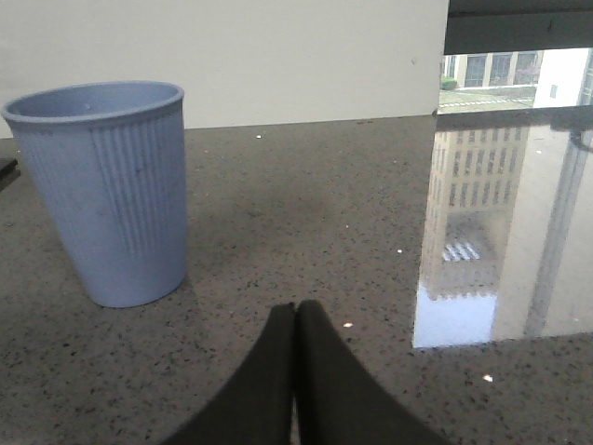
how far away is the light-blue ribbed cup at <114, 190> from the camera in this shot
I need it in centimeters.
20.8 cm or so.
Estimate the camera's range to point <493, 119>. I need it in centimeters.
I'd say 53.5 cm.
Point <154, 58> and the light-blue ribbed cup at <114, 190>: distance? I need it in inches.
About 14.4 in, straight-line.
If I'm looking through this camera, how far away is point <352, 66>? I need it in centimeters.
It's roughly 53.8 cm from the lens.
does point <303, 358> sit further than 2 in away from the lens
Yep.
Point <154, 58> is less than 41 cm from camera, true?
Nope.
